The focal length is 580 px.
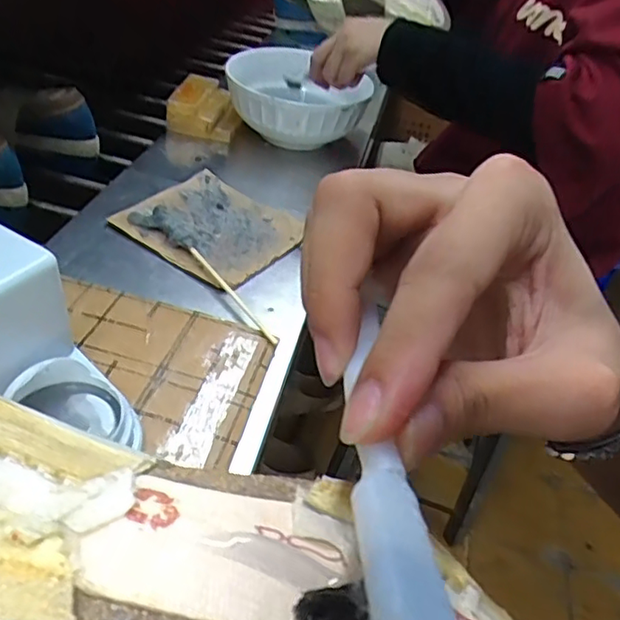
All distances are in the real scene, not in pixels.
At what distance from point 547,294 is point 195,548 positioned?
0.372 feet

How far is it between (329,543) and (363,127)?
91.4 cm

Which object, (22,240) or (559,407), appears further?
(22,240)

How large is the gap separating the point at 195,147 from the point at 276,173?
0.107 metres

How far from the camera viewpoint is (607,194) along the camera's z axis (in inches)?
23.89

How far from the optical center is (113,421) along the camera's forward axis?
0.340 metres

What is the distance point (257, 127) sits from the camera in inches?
27.26

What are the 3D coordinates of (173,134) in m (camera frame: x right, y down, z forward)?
(-0.167, -0.214, 0.713)

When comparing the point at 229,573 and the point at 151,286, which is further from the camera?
the point at 151,286

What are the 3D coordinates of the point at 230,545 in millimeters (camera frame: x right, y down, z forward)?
(-14, 42, 105)

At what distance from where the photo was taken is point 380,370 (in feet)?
0.407

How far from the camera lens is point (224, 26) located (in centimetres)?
111.7

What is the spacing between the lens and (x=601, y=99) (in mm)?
510

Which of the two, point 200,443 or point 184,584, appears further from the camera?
point 200,443

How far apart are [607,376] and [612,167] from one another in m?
0.511

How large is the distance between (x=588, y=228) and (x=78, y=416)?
0.577m

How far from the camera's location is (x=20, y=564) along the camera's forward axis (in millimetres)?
85

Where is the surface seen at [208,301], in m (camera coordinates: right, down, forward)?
(-0.085, -0.007, 0.489)

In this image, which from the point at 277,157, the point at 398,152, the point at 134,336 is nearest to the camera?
the point at 134,336

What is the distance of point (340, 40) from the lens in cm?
63.2

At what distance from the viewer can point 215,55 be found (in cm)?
104.4

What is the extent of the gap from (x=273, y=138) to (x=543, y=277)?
1.897 feet

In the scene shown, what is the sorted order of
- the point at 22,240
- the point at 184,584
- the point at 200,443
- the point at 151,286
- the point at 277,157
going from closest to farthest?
the point at 184,584
the point at 22,240
the point at 200,443
the point at 151,286
the point at 277,157
